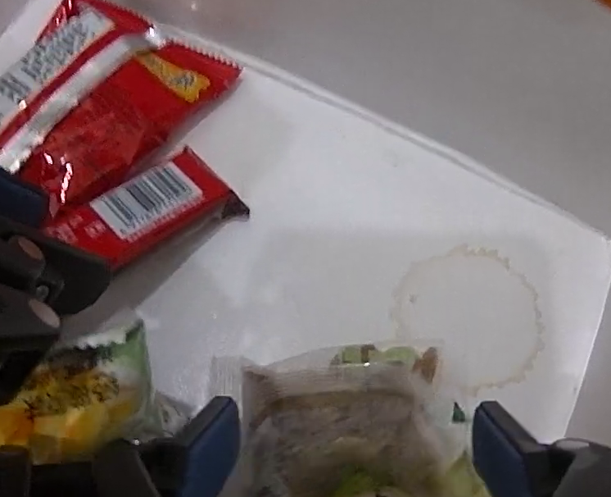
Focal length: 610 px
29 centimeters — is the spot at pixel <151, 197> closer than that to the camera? Yep.
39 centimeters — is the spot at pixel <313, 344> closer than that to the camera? Yep.
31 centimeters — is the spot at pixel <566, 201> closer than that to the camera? Yep.
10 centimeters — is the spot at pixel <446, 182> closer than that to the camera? Nope.
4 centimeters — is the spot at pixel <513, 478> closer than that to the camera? Nope.
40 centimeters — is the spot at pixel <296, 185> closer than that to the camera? Yep.
